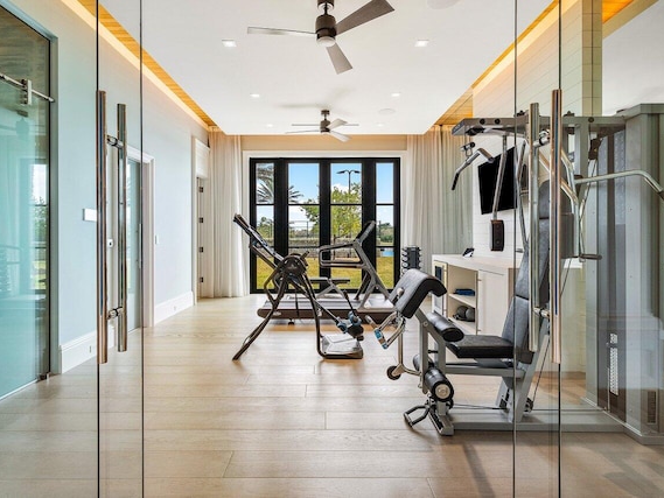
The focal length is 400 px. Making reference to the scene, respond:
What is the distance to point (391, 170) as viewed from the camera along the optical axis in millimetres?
7046

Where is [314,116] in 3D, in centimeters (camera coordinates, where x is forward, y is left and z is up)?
(531, 23, 177)

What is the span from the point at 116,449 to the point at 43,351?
122 centimetres

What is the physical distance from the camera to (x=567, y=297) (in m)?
1.33

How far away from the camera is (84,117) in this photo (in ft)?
4.85

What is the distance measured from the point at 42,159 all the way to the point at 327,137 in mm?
4982

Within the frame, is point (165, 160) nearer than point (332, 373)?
No

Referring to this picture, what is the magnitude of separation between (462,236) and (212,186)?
429 cm

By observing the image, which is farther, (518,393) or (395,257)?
(395,257)

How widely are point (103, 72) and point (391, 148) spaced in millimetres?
6099

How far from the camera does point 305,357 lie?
3.39 metres

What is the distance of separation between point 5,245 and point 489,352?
2.75 metres

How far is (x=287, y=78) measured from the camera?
13.2 feet

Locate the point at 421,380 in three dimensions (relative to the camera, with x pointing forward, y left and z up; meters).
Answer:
(2.14, -0.48, -0.71)

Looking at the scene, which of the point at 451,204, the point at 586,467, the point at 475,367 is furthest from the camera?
the point at 451,204

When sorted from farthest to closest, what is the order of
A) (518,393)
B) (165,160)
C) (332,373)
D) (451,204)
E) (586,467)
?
(451,204) → (165,160) → (332,373) → (518,393) → (586,467)

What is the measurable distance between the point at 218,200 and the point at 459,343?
5.46 metres

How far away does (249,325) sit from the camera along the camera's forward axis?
4.57 m

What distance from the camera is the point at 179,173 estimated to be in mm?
5553

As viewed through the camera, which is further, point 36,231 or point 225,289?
point 225,289

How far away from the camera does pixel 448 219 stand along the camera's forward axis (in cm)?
669

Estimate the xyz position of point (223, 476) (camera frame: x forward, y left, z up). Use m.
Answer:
(1.68, 0.46, -0.96)

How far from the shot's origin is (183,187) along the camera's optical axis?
5740mm
